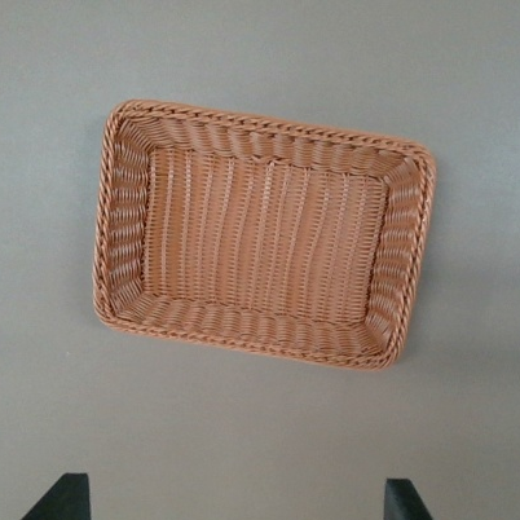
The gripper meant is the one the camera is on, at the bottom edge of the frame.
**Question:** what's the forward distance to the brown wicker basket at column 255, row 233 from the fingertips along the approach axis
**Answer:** About 43.0cm.

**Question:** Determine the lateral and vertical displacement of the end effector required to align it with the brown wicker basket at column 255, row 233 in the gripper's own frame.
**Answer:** 0.6cm left / 12.1cm up.

